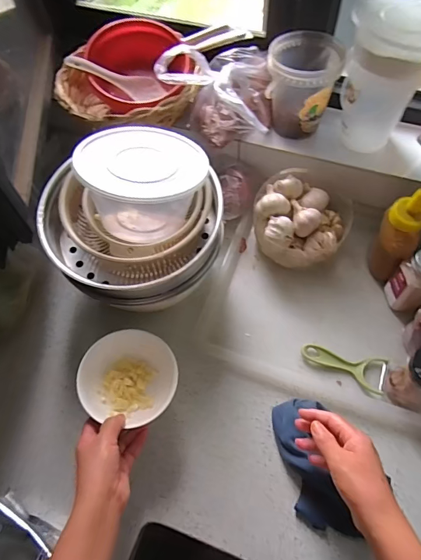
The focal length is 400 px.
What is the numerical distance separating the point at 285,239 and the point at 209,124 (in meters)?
0.25

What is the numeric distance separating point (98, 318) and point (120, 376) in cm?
14.1

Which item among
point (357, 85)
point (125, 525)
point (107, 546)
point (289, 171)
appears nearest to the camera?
point (107, 546)

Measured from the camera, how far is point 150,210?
54.9cm

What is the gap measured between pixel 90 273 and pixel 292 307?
13.01 inches

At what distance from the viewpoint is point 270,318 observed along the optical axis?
0.66 meters

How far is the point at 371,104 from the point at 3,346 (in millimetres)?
705

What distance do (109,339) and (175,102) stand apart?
41.6 cm

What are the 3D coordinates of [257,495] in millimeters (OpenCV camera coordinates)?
(63, 289, 531)

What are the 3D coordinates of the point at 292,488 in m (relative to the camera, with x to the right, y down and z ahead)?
(0.110, 0.279, 0.531)

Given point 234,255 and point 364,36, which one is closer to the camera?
point 364,36

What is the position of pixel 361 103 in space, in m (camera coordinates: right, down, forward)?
(0.238, -0.279, 0.626)

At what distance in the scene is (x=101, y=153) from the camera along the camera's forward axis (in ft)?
1.67

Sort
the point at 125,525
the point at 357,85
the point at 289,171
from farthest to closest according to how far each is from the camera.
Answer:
the point at 289,171 > the point at 357,85 > the point at 125,525

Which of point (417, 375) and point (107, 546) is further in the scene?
point (417, 375)

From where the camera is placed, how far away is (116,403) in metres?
0.54

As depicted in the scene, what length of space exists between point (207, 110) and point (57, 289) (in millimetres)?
414

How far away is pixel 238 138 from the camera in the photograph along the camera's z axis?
0.72 metres

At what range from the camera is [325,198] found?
0.69 metres

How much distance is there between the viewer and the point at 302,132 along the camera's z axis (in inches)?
27.59

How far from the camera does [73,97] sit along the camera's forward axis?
758 millimetres

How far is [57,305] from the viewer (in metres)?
0.69

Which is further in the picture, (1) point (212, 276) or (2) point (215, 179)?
(1) point (212, 276)
